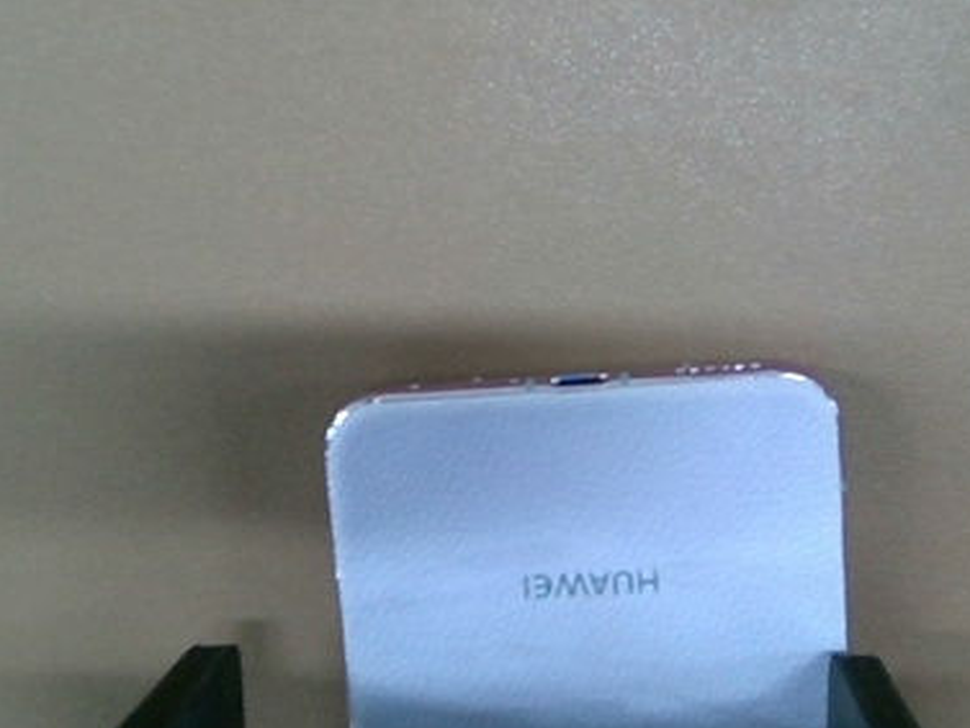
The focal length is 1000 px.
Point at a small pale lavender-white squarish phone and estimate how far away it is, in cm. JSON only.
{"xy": [587, 567], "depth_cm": 14.0}
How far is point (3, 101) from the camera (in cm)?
14.8
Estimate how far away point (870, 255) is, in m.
0.151
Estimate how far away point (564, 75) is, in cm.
14.9
